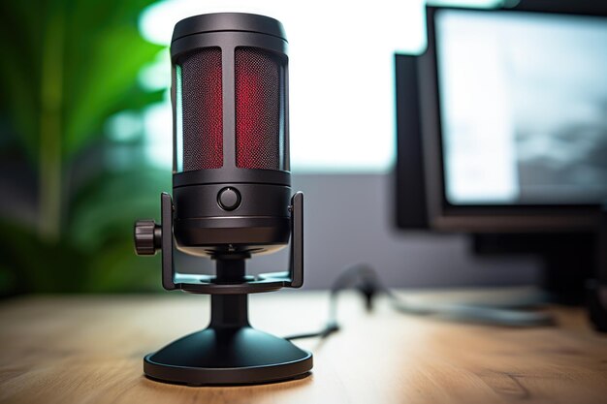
Give your best guess for how wide the microphone stand is.
102 mm

Do you know how wide the microphone mesh grille at pixel [259, 109] is?
28 mm

Looking at the picture, what's the actual width of the microphone?
97 mm

What does the circular stand base measure lengthwise?
96 mm

Do you know how wide the perforated metal mesh at pixel [202, 109] is?
26 mm

how long the microphone mesh grille at pixel [259, 109] in real life
71 mm

Find the depth of the perforated metal mesh at pixel [202, 109].
579 mm

